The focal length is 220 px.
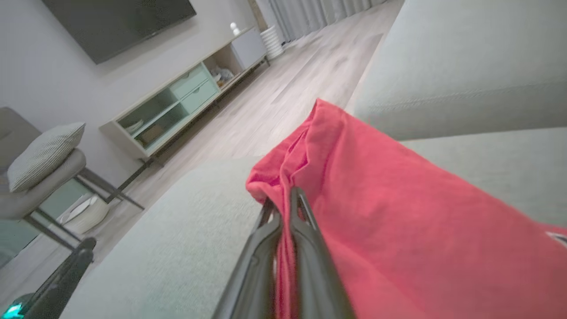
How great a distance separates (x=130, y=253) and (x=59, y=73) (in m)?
1.99

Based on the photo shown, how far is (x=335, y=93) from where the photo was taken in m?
1.36

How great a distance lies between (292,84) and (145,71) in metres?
1.35

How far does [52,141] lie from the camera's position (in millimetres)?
1083

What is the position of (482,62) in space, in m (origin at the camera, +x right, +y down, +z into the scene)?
(0.335, -0.194, 0.353)

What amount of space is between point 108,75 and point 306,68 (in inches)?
66.72

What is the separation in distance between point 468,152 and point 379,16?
267.3 cm

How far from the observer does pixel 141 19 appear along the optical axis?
1.83m

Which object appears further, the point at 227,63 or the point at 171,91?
the point at 227,63

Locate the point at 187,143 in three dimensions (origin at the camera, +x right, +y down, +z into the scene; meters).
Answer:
(-0.899, -0.315, 2.029)

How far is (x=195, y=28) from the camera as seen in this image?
7.553 ft

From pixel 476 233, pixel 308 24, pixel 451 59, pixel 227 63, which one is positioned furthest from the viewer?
pixel 308 24

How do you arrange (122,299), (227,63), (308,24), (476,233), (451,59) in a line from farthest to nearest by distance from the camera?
1. (308,24)
2. (227,63)
3. (451,59)
4. (122,299)
5. (476,233)

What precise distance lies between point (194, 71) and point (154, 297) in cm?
215.2

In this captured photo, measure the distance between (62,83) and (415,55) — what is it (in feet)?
7.37

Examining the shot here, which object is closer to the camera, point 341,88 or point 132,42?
point 341,88

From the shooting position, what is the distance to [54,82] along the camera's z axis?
4.910 ft

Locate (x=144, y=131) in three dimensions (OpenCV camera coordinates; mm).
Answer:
(-1197, -393, 1855)

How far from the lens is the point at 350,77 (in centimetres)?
143.0

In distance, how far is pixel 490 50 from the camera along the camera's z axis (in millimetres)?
358

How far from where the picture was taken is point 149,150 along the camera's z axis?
5.918 ft

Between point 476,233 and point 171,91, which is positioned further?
point 171,91

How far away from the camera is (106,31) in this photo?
1655 millimetres
